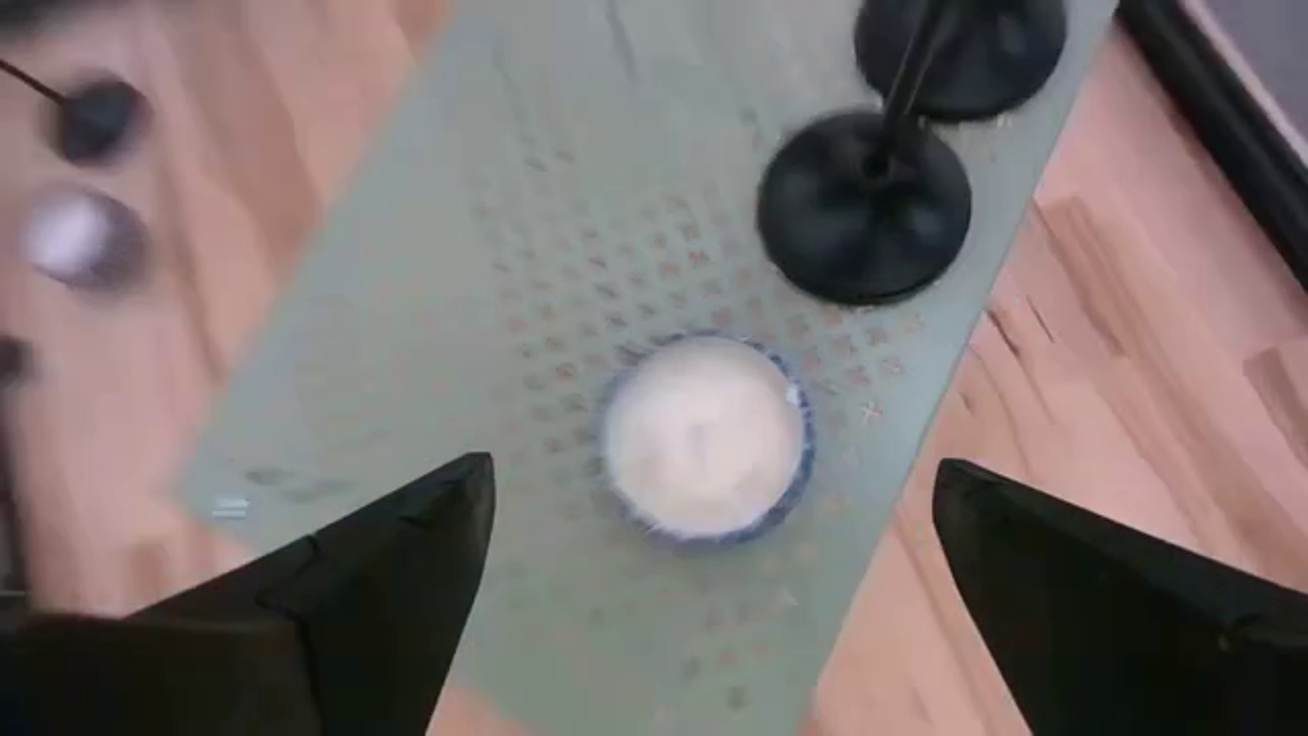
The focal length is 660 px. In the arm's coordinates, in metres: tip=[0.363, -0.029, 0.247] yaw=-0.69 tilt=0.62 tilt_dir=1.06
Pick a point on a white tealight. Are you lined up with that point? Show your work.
White tealight: at (704, 438)
Where the gripper would land if lowered vertically: (729, 505)
Offset right in the image ≈ -0.007 m
Offset up in the image ≈ 0.019 m
Image right, in the arm's axes = (cos(yaw), sin(yaw)) = (cos(-0.69), sin(-0.69)) = (0.771, -0.637)
Image up, in the arm's axes = (-sin(yaw), cos(yaw)) = (0.637, 0.771)
Move = offset right × image right + offset up × image up = -0.007 × (0.771, -0.637) + 0.019 × (0.637, 0.771) = (0.007, 0.019) m
Goal = tip + move = (0.363, -0.029) + (0.007, 0.019) = (0.370, -0.010) m
Length of the move = √(0.007² + 0.019²) = 0.02025 m
Lined up (within 0.02 m)? 0.02025 ≥ 0.02, so no
